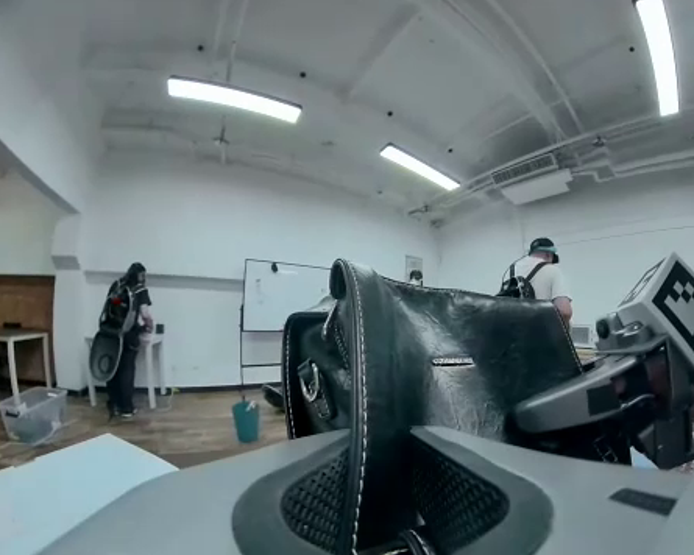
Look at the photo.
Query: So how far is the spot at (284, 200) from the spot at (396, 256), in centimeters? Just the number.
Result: 205.5
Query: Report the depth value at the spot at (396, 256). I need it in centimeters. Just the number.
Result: 411.6
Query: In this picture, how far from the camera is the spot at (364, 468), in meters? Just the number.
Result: 0.080
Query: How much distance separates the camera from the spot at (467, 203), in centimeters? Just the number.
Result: 390.8
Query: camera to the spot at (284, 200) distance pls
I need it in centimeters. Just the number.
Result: 340.1
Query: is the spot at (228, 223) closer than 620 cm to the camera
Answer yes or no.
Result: yes
